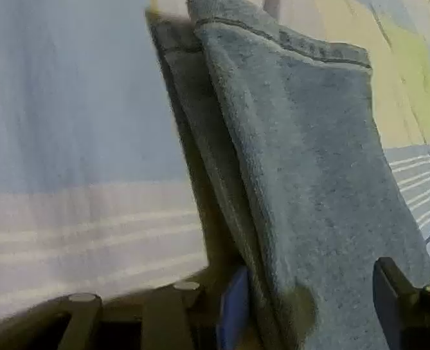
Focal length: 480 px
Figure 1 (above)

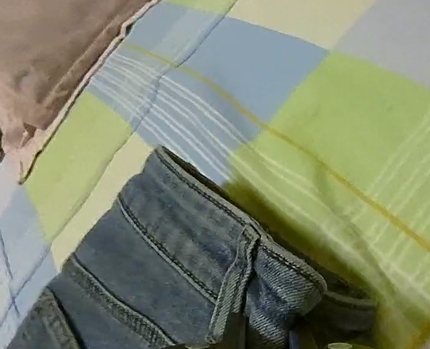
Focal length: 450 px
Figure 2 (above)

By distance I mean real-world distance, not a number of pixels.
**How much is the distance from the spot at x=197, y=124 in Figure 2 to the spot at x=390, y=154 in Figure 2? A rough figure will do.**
170 mm

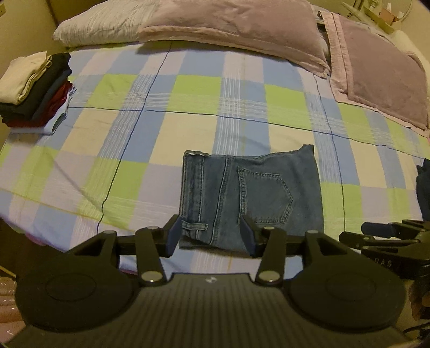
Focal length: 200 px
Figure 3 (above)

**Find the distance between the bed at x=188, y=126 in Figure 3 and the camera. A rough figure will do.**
524 mm

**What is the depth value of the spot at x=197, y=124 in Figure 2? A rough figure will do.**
354 mm

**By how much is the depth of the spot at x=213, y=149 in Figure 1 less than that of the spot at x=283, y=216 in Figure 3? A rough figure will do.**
244 mm

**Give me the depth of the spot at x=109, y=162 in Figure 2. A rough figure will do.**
429 mm

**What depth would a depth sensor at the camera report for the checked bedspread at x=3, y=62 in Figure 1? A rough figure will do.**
115 mm

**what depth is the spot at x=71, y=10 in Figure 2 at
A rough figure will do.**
586 mm

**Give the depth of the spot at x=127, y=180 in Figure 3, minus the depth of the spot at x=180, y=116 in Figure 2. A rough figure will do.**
67 mm

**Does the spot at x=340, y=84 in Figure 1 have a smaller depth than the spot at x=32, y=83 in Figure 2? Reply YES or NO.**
YES

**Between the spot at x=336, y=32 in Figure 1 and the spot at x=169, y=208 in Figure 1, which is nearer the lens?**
The spot at x=169, y=208 in Figure 1

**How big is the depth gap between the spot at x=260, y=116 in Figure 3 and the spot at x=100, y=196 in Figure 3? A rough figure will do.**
131 mm

